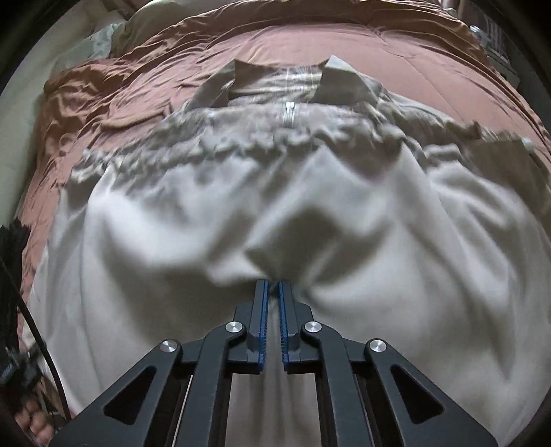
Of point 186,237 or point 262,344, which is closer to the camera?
point 262,344

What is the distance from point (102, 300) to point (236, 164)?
0.148 metres

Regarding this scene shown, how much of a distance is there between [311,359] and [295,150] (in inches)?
4.83

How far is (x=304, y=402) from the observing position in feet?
0.298

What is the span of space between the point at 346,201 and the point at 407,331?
0.086 meters

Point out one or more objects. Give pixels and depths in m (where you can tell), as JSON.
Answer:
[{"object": "brown bed cover", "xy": [310, 45]}, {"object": "large beige garment", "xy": [193, 213], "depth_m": 0.136}]

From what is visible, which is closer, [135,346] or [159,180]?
[135,346]

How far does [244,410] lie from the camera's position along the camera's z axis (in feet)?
0.309

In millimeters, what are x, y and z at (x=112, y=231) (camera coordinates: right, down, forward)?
(-126, 0, 137)

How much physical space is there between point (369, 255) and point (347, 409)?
3.49 inches

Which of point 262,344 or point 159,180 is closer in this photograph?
point 262,344

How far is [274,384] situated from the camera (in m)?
0.097

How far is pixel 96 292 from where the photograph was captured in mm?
126

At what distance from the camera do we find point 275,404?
0.093 m

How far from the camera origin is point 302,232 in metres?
0.121

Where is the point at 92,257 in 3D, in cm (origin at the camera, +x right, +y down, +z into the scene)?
(-15.4, 2.2, 13.7)

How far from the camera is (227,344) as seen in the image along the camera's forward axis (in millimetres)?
70

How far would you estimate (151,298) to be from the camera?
0.123 m
